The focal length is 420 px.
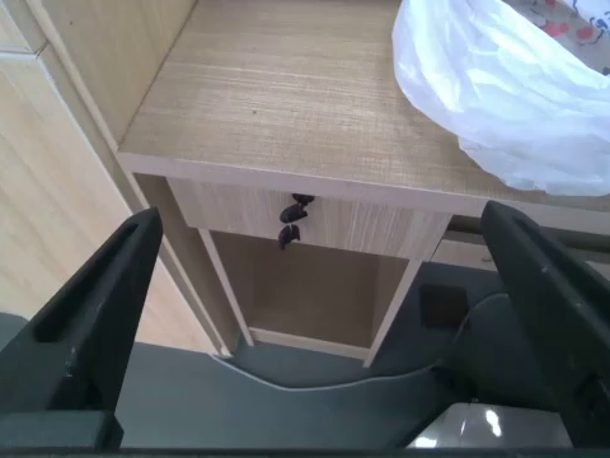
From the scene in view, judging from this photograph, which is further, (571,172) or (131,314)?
(571,172)

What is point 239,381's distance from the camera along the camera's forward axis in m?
0.951

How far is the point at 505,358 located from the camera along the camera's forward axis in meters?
0.983

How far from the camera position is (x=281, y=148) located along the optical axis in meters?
0.383

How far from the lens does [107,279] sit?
9.3 cm

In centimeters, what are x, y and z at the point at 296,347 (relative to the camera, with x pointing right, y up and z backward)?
(-2.4, -28.6, -98.4)

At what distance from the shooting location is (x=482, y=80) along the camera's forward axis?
12.29 inches

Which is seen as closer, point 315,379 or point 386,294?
point 386,294

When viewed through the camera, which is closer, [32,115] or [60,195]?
[32,115]

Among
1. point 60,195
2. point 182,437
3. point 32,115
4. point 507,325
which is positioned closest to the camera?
point 32,115

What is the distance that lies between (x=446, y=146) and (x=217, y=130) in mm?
214

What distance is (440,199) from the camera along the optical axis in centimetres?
36.9

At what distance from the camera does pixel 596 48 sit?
1.305ft

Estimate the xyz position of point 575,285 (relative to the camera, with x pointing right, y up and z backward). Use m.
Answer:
(0.062, -0.013, -0.098)

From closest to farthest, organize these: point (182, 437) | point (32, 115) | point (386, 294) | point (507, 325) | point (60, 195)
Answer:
point (32, 115), point (60, 195), point (386, 294), point (182, 437), point (507, 325)

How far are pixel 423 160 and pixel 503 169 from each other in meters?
0.065

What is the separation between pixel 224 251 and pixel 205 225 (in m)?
0.127

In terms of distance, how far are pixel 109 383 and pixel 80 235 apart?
483 millimetres

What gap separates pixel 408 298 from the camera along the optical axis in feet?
3.482

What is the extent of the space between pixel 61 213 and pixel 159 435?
2.107 ft

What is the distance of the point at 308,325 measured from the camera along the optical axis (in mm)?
897

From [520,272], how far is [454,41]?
0.282 metres

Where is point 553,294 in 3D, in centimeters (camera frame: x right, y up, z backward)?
(5.6, -1.5, -9.6)
